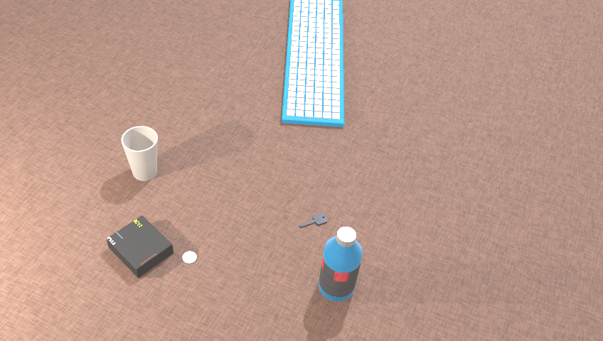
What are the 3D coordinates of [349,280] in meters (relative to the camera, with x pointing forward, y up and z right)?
(1.110, -0.178, 0.078)

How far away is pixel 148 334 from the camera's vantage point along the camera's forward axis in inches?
43.02

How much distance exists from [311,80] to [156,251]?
1.780 feet

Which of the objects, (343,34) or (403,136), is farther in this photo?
(343,34)

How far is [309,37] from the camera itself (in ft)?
5.225

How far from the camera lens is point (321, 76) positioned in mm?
1505

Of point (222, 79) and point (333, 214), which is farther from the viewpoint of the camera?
point (222, 79)

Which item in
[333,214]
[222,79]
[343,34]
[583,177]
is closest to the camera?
[333,214]

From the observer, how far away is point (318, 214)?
127.1 centimetres

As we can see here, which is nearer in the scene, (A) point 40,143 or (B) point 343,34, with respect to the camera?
(A) point 40,143

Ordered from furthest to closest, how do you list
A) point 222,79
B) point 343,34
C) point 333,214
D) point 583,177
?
point 343,34
point 222,79
point 583,177
point 333,214

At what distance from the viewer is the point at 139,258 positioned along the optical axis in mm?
1152

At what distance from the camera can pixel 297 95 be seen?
1.459 meters

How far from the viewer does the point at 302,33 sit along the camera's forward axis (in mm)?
1600

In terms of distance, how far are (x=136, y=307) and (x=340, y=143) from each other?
528 mm

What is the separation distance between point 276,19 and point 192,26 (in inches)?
7.97

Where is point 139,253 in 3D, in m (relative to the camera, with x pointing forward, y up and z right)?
(1.158, -0.141, -0.275)

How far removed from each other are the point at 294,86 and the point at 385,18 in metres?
0.362

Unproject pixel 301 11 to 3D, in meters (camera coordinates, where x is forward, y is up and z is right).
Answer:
(1.662, 0.388, -0.001)

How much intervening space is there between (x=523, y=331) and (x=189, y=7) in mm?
1063

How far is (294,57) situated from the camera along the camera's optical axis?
5.053ft

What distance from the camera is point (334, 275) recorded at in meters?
1.099

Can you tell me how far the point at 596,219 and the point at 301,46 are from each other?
72.8 centimetres
